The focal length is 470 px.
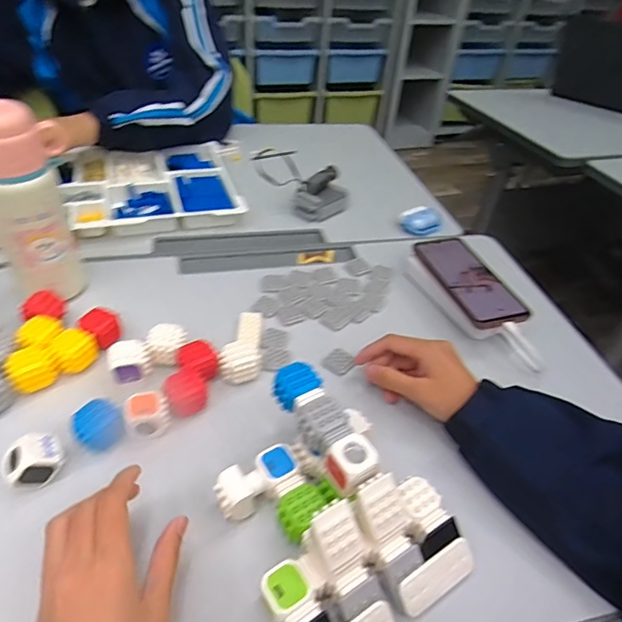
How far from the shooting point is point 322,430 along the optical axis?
14.36 inches

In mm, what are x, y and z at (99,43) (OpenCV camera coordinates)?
(-417, -527, 934)

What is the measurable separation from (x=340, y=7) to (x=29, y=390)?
2.213m

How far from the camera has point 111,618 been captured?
25.2 cm

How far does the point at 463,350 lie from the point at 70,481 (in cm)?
42.6

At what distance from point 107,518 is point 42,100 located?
106.0 centimetres

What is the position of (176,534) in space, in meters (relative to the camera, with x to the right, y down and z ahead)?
(-0.090, 0.149, 0.317)

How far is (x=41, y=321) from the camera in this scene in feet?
1.577

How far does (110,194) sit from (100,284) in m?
0.203

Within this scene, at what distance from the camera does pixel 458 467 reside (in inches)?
16.90

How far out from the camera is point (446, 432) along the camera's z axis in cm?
44.3

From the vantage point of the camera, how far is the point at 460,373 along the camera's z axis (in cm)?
44.1

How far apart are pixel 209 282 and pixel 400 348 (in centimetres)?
26.4

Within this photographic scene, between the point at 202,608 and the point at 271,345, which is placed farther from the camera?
the point at 271,345

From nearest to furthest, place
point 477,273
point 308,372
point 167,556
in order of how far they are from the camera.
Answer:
point 167,556 < point 308,372 < point 477,273

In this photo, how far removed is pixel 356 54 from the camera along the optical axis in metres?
2.246

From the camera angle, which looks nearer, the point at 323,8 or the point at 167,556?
the point at 167,556

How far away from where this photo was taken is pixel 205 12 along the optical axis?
871 mm

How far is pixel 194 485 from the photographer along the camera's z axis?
39.8 centimetres

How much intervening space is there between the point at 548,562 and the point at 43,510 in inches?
16.53

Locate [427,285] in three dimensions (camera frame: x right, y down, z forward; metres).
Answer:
(0.150, -0.033, 0.610)

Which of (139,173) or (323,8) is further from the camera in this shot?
(323,8)

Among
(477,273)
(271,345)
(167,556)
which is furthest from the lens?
(477,273)
